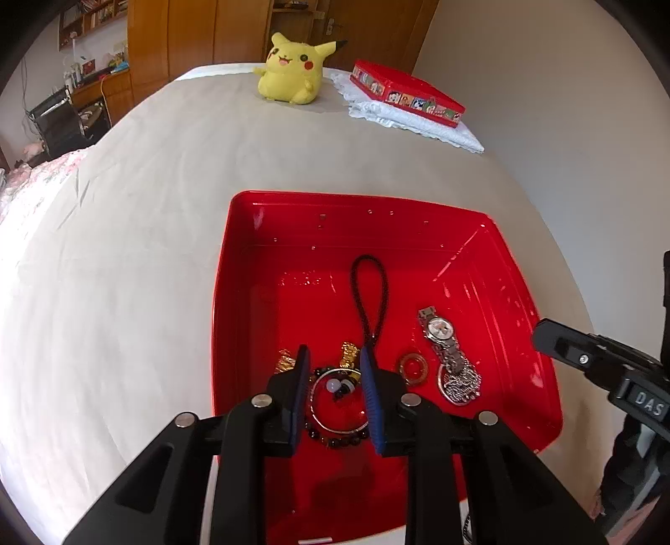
Q1. What's the z-distance of pixel x=154, y=301 from the camera? Answer in m.
A1. 0.182 metres or so.

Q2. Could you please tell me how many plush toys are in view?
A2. There is one plush toy in view.

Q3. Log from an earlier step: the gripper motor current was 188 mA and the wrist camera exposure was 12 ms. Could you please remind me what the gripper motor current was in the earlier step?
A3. It was 188 mA.

Q4. Please tell me the depth of the red tray at x=226, y=294 as seen from the camera. Answer in m.
A4. Maybe 0.152 metres.

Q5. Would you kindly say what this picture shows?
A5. It shows a black gripper positioned over a red container of jewelry and accessories, with a plush toy and a red box farther back.

Q6. How far into the scene is the red tin at x=406, y=94, counting from the camera? Answer in m.
A6. Roughly 0.433 metres.

Q7. Tell me how far it is between the red tin at x=406, y=94 and the point at x=438, y=329. Answer in m.
A7. About 0.512 metres.

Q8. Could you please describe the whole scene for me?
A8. A black two-fingered gripper reaches over an open red container holding jewelry and accessories, on a surface with a pale cover. Farther back on the same surface are a yellow plush toy and a red box resting on a white cloth. Wooden furniture, a dark chair and a plain wall are visible in the background.

